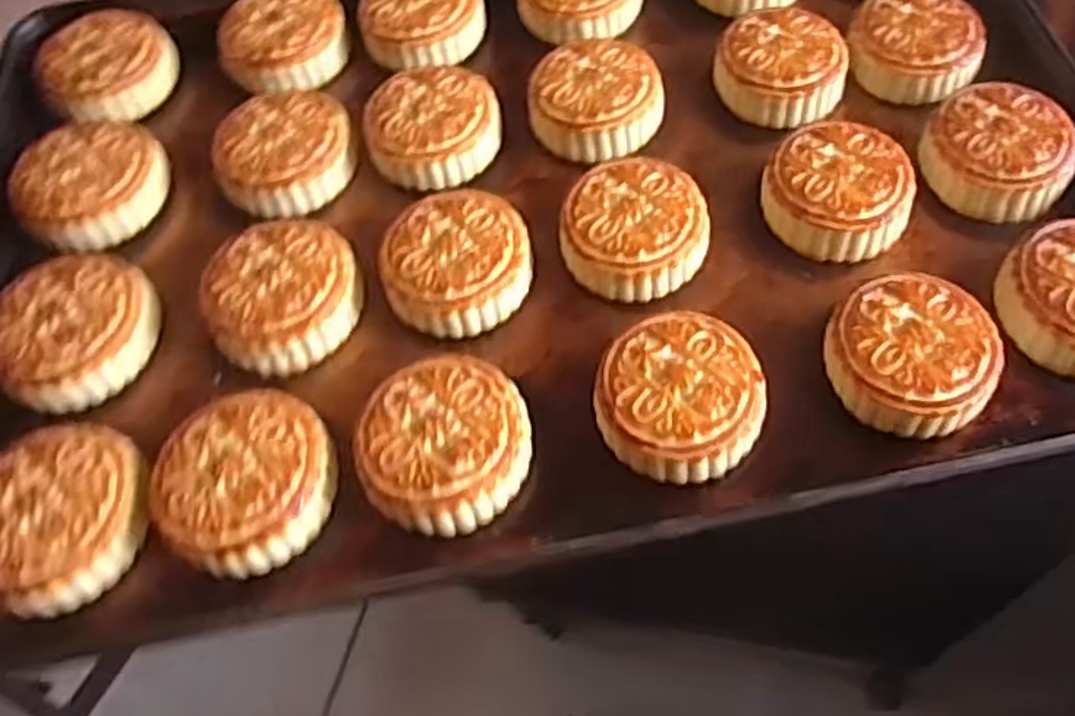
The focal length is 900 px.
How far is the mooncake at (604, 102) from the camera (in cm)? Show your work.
Endpoints: (527, 102), (665, 102)
Physical span ≈ 7.9 cm
Apparent span = 665 − 527 = 138 px
Distance = focal length × physical span ÷ apparent span = 900 × 7.9 ÷ 138 = 51.5 cm
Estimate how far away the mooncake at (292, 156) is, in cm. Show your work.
Endpoints: (210, 155), (357, 155)
Physical span ≈ 8.2 cm
Apparent span = 357 − 210 = 147 px
Distance = focal length × physical span ÷ apparent span = 900 × 8.2 ÷ 147 = 50.2 cm
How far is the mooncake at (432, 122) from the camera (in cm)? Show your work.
Endpoints: (361, 129), (502, 129)
Physical span ≈ 7.9 cm
Apparent span = 502 − 361 = 141 px
Distance = focal length × physical span ÷ apparent span = 900 × 7.9 ÷ 141 = 50.4 cm
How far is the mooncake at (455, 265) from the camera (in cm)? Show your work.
Endpoints: (377, 264), (534, 264)
Physical span ≈ 7.9 cm
Apparent span = 534 − 377 = 157 px
Distance = focal length × physical span ÷ apparent span = 900 × 7.9 ÷ 157 = 45.3 cm
